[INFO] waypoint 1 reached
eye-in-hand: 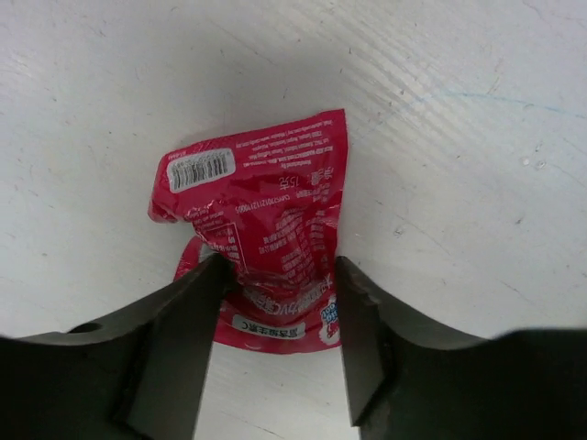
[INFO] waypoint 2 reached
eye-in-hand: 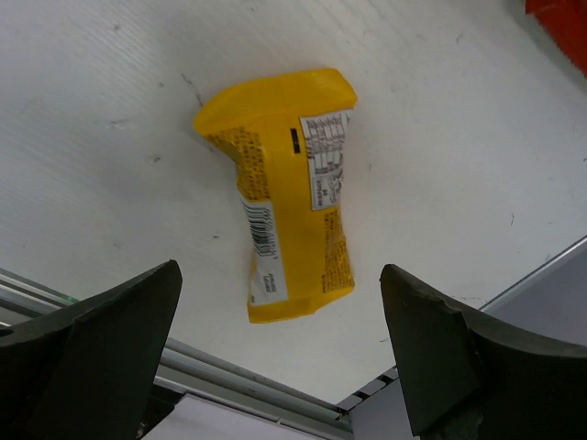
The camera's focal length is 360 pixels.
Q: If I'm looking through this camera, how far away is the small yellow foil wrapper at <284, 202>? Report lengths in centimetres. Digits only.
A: 14.7
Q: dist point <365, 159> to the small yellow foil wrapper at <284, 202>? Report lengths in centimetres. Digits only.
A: 5.4
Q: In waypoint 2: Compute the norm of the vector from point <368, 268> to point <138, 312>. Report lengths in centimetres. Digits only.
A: 14.6
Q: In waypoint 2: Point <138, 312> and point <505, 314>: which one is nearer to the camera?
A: point <138, 312>
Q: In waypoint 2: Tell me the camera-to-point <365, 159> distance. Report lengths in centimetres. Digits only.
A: 17.7
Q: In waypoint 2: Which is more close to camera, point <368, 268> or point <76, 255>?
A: point <76, 255>
